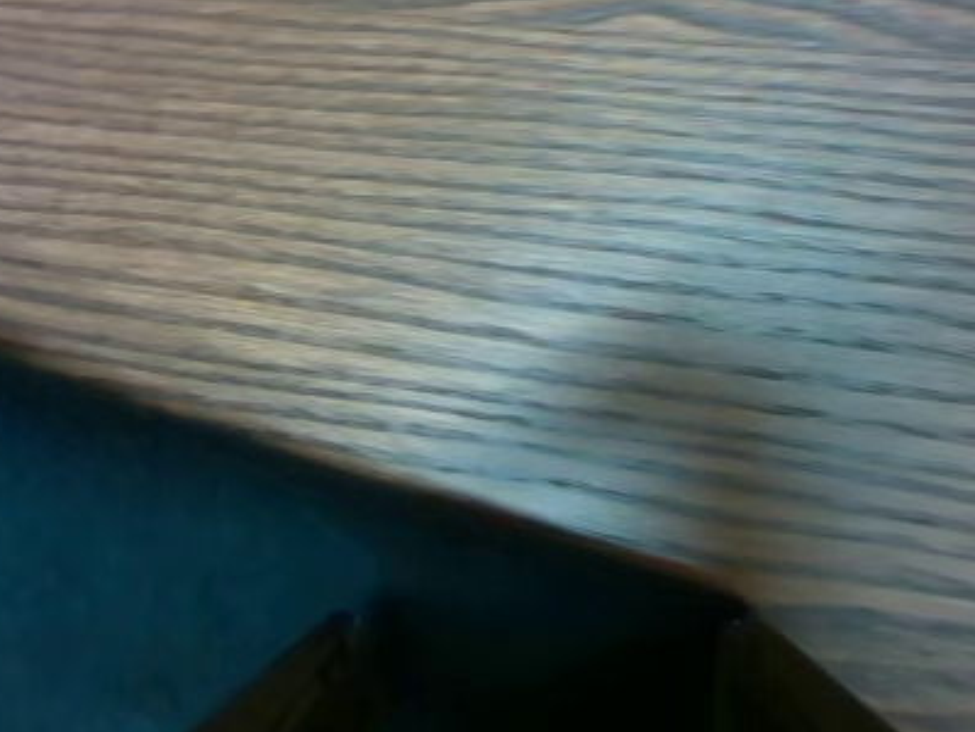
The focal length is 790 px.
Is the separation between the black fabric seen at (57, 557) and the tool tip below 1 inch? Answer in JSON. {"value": false}
